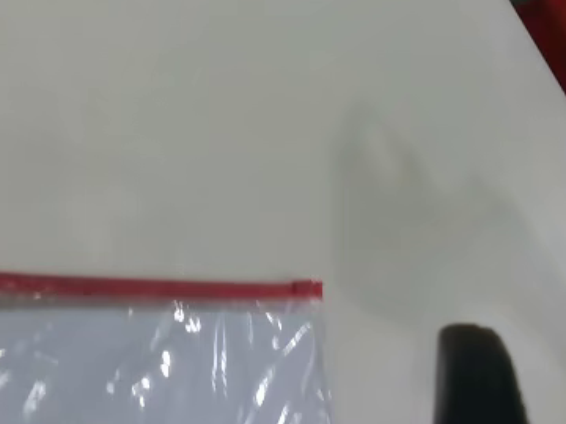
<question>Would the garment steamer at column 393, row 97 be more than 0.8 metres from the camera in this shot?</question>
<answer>I can't spot any garment steamer.</answer>
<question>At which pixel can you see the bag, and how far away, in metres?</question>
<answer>column 305, row 289, 0.559 metres</answer>
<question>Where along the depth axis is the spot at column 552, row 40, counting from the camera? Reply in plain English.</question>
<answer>It's about 1.945 metres away.</answer>
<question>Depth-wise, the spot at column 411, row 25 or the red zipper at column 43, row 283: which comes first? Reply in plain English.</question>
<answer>It looks like the red zipper at column 43, row 283 is nearer.</answer>
